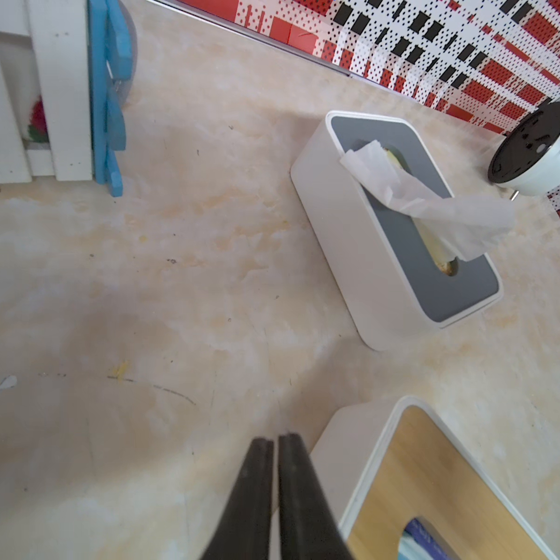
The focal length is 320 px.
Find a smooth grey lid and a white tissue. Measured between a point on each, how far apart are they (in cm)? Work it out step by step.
Smooth grey lid: at (447, 294), depth ~ 23.1 cm
White tissue: at (469, 222), depth ~ 20.0 cm
Gap across the image ~ 4.4 cm
Depth gap = 23.1 - 20.0 = 3.1 cm
Distance = sqrt(gap across the image**2 + depth gap**2) = sqrt(4.4**2 + 3.1**2) = 5.4 cm
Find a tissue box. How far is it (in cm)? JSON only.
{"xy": [403, 300], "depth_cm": 21.6}
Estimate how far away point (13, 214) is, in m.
0.175
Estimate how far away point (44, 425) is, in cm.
14.7
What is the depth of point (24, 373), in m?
0.151
